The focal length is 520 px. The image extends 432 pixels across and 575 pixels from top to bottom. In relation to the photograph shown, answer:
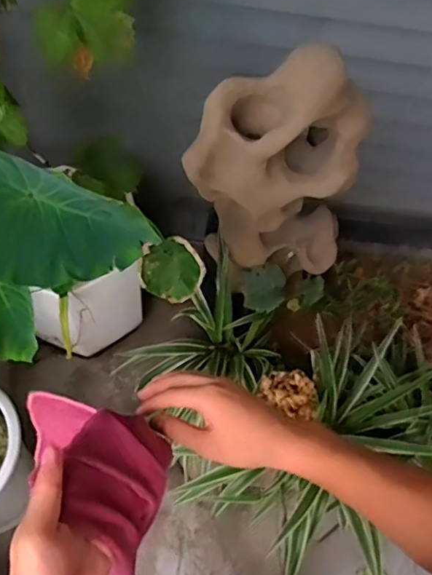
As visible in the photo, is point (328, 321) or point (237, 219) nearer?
point (237, 219)

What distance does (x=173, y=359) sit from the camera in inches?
51.80

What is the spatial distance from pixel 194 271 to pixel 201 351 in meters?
0.38

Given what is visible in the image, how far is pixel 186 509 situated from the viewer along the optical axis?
4.455 feet

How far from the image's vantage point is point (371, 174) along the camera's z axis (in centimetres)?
164.3

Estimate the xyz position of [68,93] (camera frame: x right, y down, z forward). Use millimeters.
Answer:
(-340, -447, 1192)

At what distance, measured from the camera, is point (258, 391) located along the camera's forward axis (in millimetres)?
1160

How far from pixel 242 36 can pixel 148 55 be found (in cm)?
24.8

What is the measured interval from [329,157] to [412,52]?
1.863ft

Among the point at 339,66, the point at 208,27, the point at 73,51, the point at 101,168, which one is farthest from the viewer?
the point at 208,27

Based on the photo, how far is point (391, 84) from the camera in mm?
1398

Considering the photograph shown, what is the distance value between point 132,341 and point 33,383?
0.31 metres

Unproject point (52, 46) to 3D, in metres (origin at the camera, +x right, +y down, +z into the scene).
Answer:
(-0.291, -0.428, 0.916)

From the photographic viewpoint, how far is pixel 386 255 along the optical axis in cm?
165.8

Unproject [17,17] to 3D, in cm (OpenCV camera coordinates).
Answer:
(-42.2, -57.5, 110.1)

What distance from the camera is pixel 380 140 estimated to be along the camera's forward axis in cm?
153.1

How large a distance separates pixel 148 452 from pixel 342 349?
0.94m

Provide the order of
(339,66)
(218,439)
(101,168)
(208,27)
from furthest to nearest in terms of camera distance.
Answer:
(208,27), (101,168), (339,66), (218,439)

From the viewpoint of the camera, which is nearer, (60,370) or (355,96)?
(355,96)

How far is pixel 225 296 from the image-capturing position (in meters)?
1.30

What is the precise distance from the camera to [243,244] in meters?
1.27

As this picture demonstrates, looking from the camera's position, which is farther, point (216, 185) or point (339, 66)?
point (216, 185)

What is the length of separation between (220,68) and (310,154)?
1.835ft
